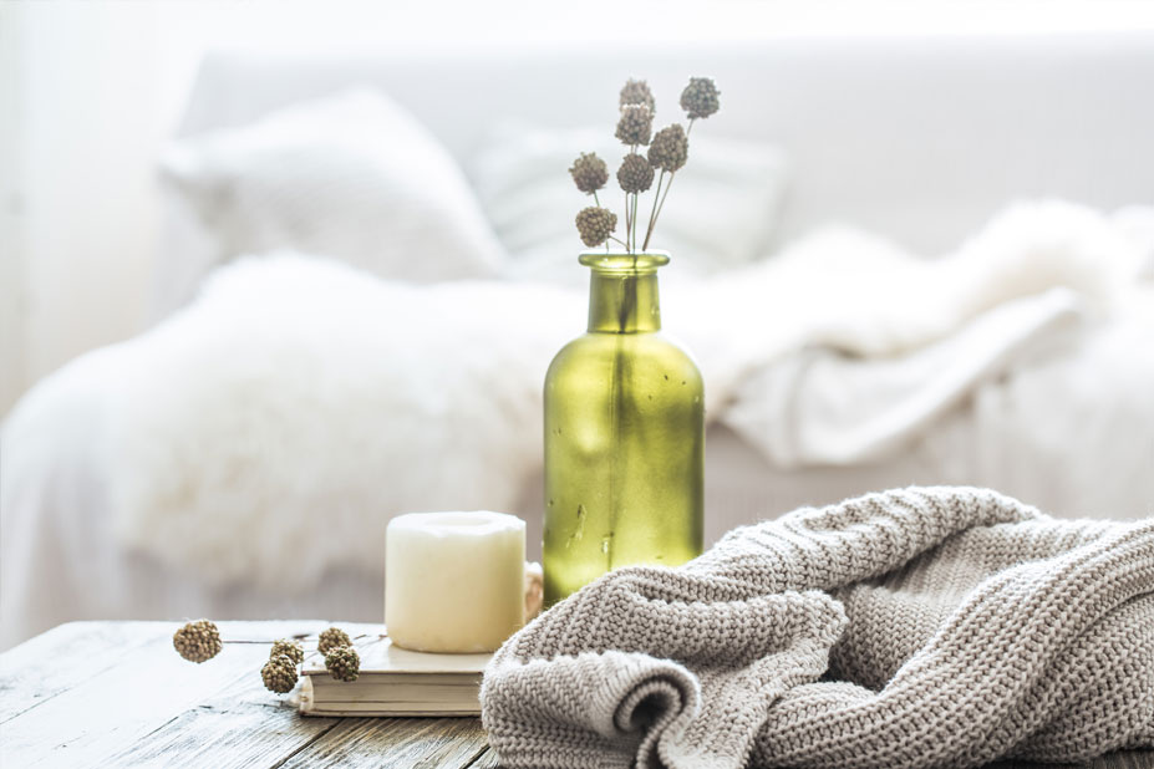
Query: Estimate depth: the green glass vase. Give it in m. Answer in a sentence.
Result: That's 1.19 meters.
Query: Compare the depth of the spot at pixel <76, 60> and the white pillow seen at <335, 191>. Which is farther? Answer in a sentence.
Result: The spot at pixel <76, 60> is deeper.
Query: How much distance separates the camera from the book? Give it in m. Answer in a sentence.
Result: Its depth is about 1.14 meters.
